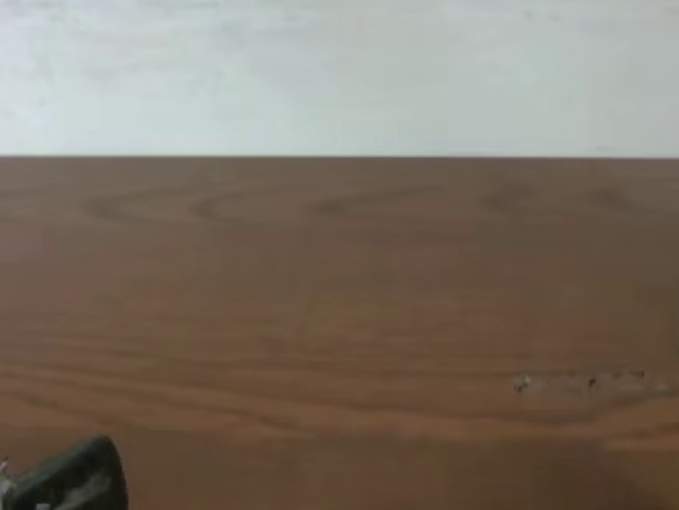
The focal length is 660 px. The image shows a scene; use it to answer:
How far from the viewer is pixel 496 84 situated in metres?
0.568

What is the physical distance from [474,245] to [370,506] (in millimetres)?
229

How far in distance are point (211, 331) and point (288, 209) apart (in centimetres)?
16.1

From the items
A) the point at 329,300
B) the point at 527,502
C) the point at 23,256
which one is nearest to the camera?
the point at 527,502

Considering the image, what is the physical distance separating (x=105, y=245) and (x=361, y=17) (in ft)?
0.906

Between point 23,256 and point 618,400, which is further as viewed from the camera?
point 23,256

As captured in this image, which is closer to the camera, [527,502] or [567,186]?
[527,502]

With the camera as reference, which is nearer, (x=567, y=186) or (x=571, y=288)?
(x=571, y=288)

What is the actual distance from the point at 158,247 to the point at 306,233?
11.0cm

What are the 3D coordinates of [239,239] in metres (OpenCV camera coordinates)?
(-0.072, -0.011, 0.514)

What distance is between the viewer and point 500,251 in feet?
1.509

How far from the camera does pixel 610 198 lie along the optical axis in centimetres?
50.9

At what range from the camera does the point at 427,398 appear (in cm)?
34.4

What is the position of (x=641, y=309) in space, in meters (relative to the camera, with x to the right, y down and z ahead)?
(0.186, 0.033, 0.385)

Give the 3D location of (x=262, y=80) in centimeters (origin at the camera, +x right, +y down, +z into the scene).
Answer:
(-6.7, -15.6, 61.3)

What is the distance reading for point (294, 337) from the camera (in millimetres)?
403

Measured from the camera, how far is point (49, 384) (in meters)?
0.391

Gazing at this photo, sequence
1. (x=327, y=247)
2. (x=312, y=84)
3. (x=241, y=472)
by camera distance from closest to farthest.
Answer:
1. (x=241, y=472)
2. (x=327, y=247)
3. (x=312, y=84)

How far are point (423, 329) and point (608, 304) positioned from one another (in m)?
0.117

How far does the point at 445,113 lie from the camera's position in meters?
0.590

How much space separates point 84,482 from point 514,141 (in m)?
0.547

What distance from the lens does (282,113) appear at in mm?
624

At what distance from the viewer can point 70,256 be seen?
0.518 m
